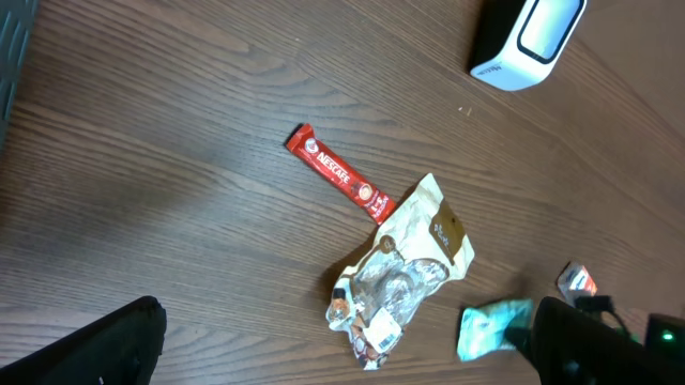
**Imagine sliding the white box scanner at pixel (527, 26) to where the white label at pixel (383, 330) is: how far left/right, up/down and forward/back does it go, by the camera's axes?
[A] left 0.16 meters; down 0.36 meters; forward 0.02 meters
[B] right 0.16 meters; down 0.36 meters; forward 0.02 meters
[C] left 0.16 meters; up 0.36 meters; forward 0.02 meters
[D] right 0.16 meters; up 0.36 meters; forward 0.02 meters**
[A]

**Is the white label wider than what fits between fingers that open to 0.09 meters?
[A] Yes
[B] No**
[B]

